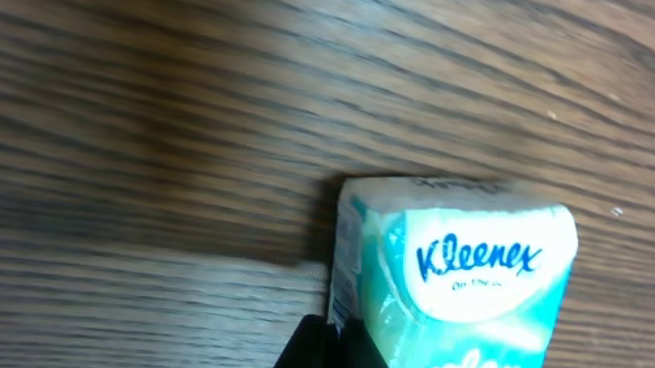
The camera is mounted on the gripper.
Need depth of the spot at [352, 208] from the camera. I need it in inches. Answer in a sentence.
Relative to the camera, the spot at [352, 208] sits at a depth of 3.8in.
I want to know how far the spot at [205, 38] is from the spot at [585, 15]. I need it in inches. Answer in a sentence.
Between the spot at [205, 38] and the spot at [585, 15], the distance is 3.6in.
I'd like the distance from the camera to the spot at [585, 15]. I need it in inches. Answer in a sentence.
The spot at [585, 15] is at a depth of 4.1in.
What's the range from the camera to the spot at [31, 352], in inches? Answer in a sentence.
Measured from the camera, the spot at [31, 352] is 4.1in away.
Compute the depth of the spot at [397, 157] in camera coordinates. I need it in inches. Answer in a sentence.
From where the picture was taken, the spot at [397, 157] is about 4.2in away.
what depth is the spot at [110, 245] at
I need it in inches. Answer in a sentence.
The estimated depth of the spot at [110, 245] from the camera is 3.9in.
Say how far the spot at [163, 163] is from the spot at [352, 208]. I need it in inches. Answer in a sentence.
distance from the spot at [163, 163] to the spot at [352, 208] is roughly 1.7in
